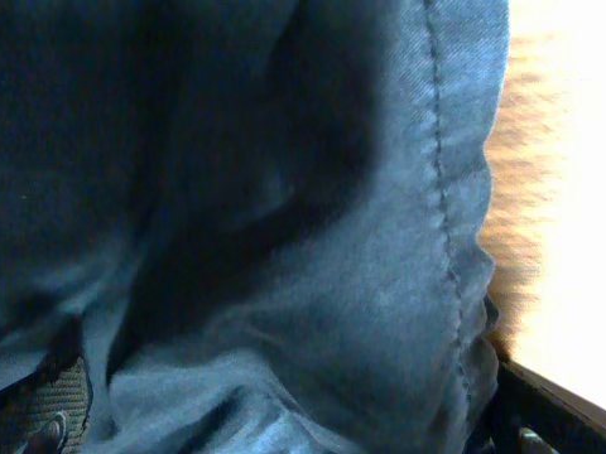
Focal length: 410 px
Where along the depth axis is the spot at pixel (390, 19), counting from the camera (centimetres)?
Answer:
I'd estimate 6.2 cm.
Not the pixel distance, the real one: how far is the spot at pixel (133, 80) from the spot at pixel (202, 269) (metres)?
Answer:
I'd say 0.042 m.
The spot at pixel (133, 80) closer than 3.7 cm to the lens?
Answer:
No.
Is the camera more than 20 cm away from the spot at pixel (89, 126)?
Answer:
No.
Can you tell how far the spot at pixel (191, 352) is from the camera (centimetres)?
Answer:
9.4 cm or so.
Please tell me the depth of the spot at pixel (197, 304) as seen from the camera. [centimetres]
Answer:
Its depth is about 9.1 cm.
